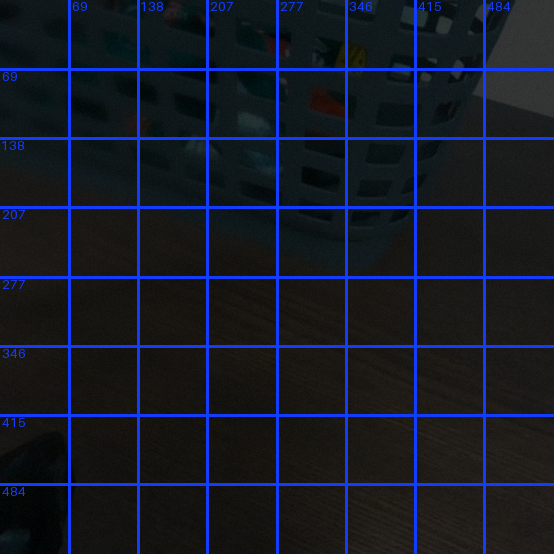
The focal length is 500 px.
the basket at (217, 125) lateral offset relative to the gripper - left by 2 inches
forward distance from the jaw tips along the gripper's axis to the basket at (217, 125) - 8 inches
